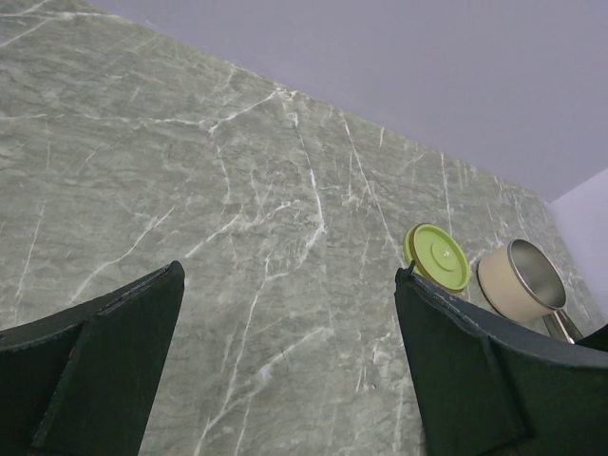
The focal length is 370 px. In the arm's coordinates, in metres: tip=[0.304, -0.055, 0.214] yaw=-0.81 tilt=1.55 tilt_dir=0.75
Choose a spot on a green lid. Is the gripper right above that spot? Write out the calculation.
Green lid: pixel (438, 254)
Spot straight below the gripper: (172, 392)
Gap right in the image ≈ 0.323 m
Gap up in the image ≈ 0.229 m
Image right, in the arm's axes = (cos(yaw), sin(yaw)) = (cos(-0.81), sin(-0.81)) = (0.689, -0.724)
Image up, in the arm's axes = (-sin(yaw), cos(yaw)) = (0.724, 0.689)
Move = gap right · image right + gap up · image up = 0.323 · (0.689, -0.724) + 0.229 · (0.724, 0.689) = (0.388, -0.076) m
Target = tip + move = (0.304, -0.055) + (0.388, -0.076) = (0.692, -0.131) m
Distance to move = √(0.388² + (-0.076)²) = 0.395 m
Lined up (within 0.02 m)? 0.395 ≥ 0.02, so no
